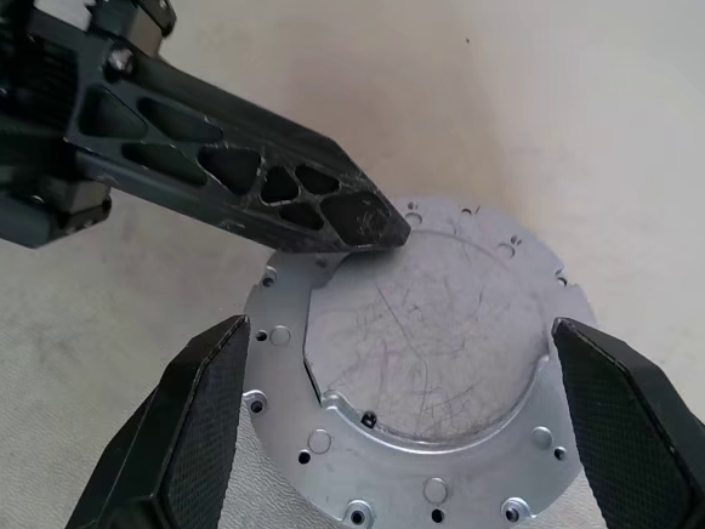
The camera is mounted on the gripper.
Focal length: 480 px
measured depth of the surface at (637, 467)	7.1 centimetres
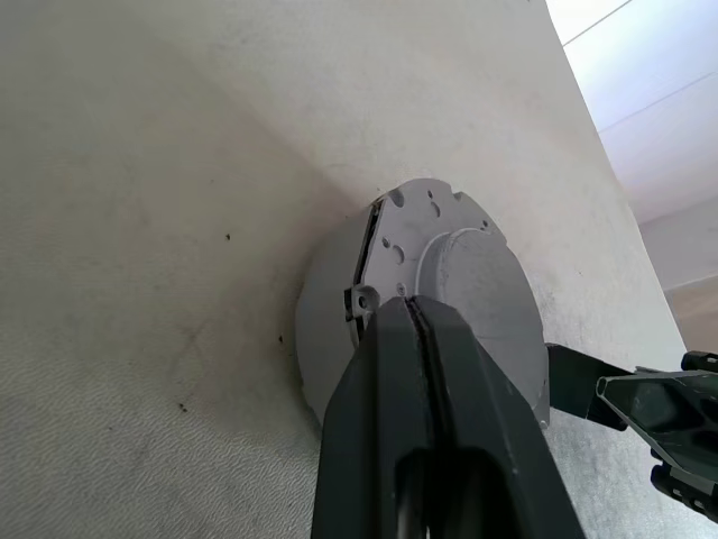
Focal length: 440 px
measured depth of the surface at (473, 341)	7.3 centimetres
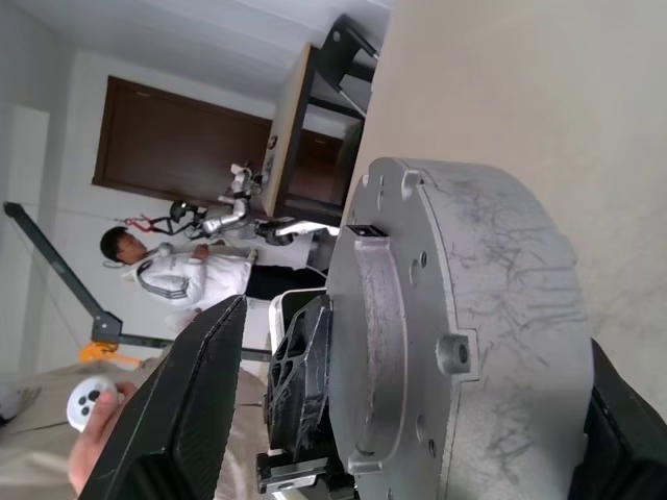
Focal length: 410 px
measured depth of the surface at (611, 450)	6.1 centimetres
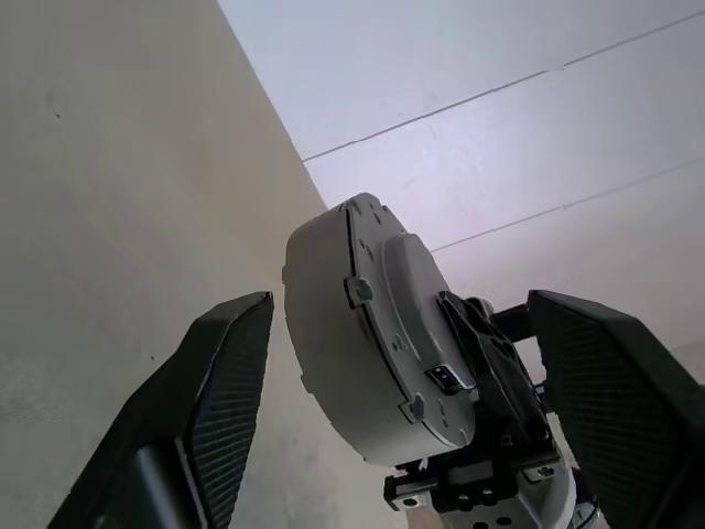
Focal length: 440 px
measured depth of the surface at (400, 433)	10.3 centimetres
